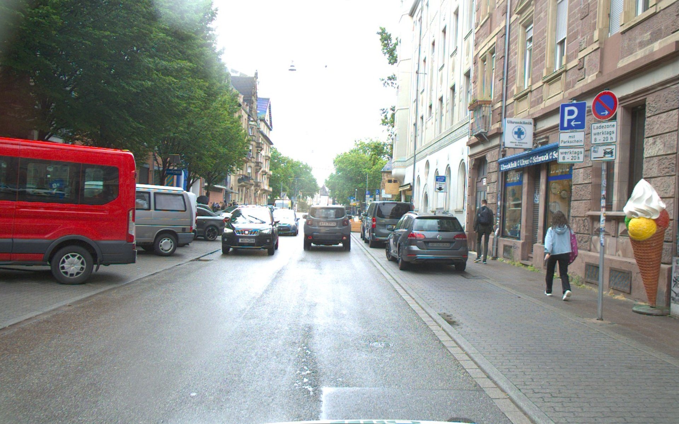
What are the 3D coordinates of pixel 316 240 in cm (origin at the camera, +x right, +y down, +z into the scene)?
(-105, 109, 2068)

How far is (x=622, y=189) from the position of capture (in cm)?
1125

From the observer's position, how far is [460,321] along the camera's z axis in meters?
8.04

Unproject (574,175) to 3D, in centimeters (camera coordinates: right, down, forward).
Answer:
(534, -75, 1327)

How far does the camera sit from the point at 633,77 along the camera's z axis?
10.9 m

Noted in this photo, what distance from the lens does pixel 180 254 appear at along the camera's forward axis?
17.5 metres

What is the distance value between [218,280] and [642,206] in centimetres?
805

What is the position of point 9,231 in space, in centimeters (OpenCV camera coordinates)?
(-582, 38, 989)

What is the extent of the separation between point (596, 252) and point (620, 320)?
12.8 ft

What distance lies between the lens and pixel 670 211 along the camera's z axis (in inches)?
353

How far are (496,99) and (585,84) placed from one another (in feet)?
23.8

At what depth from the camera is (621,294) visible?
1070 cm

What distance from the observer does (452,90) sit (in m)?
28.7

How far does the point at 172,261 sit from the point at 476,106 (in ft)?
38.7

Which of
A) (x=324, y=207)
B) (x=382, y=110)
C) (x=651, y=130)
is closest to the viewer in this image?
(x=651, y=130)

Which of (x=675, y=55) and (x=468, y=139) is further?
(x=468, y=139)

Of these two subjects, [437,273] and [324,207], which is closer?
[437,273]

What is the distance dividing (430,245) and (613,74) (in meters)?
5.47

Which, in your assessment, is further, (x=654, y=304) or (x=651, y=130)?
(x=651, y=130)

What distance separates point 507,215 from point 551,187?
388cm

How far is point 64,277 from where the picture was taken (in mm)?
10326

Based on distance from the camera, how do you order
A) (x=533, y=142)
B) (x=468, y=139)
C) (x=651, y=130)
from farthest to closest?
(x=468, y=139)
(x=533, y=142)
(x=651, y=130)

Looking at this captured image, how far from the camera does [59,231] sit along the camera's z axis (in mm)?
10253
